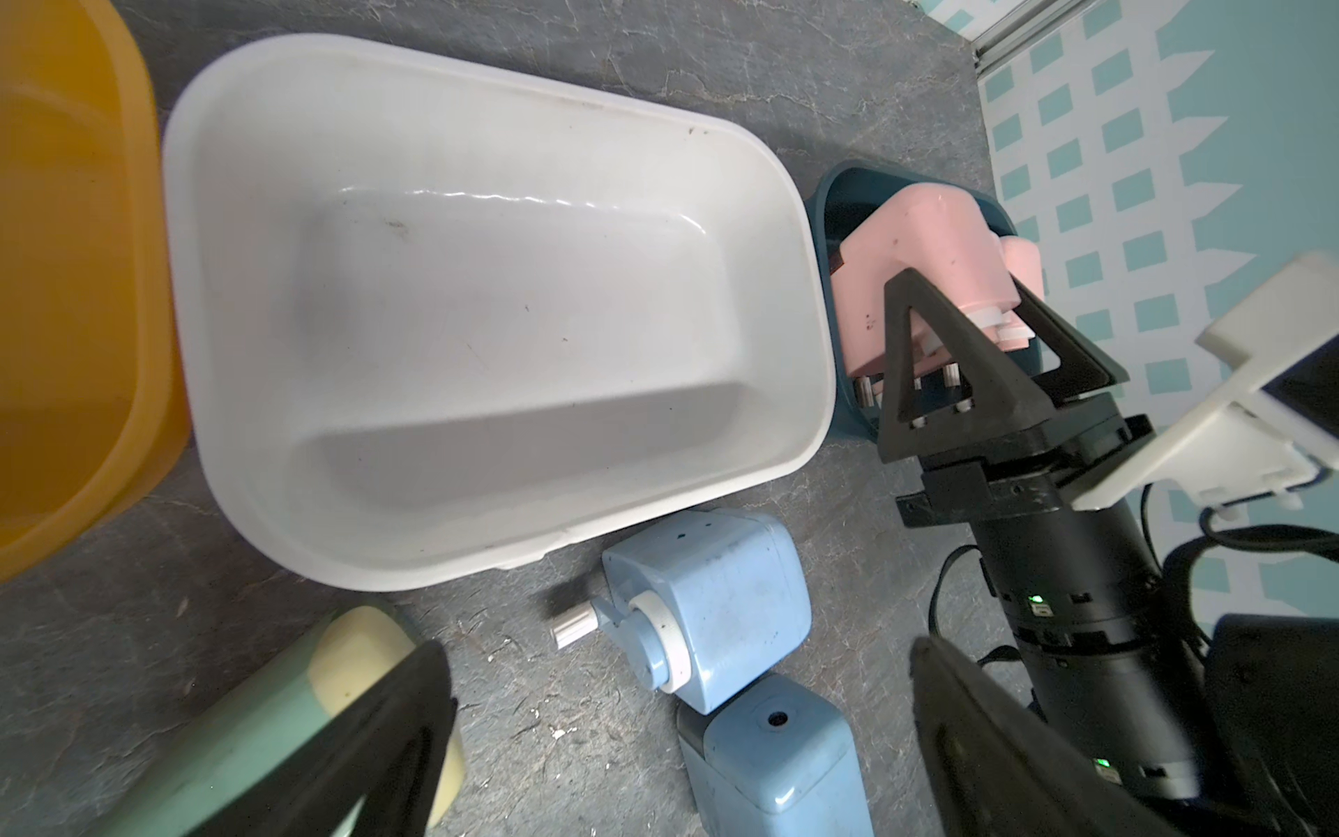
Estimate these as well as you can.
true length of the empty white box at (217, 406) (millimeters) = 246
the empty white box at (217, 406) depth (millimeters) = 122
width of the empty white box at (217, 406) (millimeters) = 164
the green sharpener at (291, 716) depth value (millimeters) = 112
